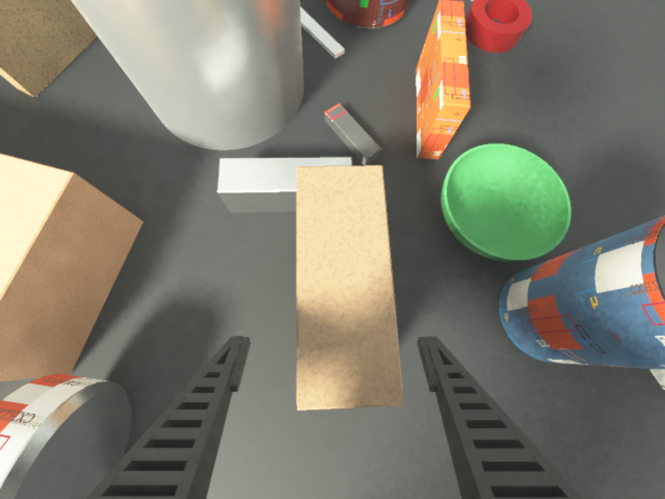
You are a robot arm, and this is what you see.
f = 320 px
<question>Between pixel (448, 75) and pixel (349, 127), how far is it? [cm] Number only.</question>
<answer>8.1</answer>
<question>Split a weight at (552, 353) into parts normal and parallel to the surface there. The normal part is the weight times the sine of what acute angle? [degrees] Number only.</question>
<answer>0</answer>
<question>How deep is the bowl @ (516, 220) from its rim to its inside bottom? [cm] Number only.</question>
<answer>3.0</answer>
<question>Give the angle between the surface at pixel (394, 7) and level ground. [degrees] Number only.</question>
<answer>90</answer>
